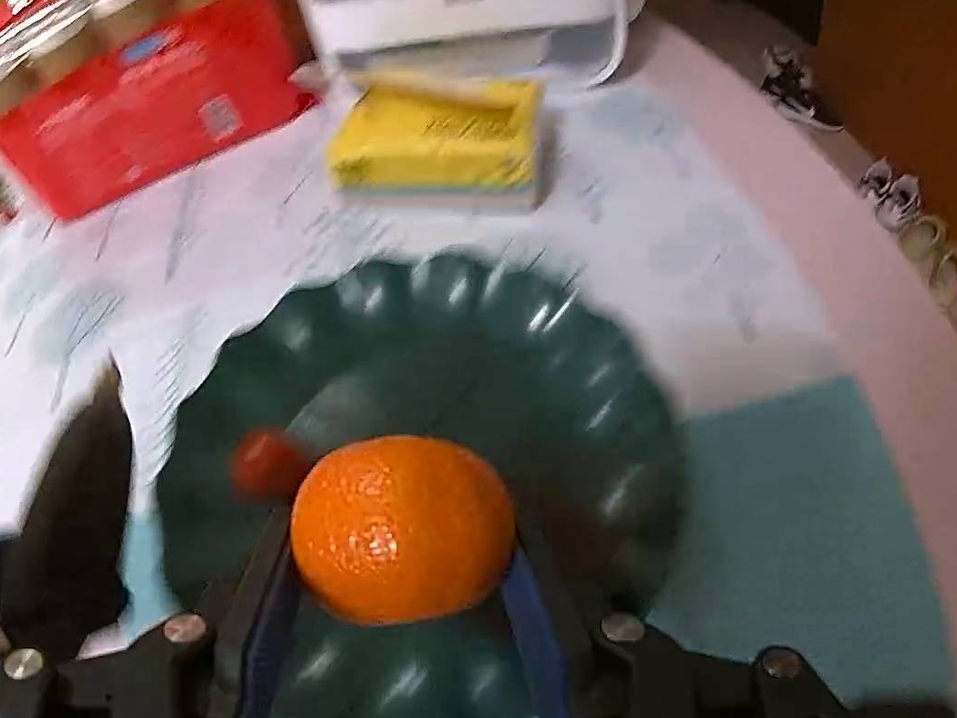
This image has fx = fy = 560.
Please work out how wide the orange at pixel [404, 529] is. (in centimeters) 4.3 centimeters or so.
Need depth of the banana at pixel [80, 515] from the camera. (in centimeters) Close to 12.6 centimeters.
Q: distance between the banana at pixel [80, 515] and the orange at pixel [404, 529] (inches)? roughly 3.6 inches
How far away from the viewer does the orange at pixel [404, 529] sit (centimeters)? About 9.3 centimeters.
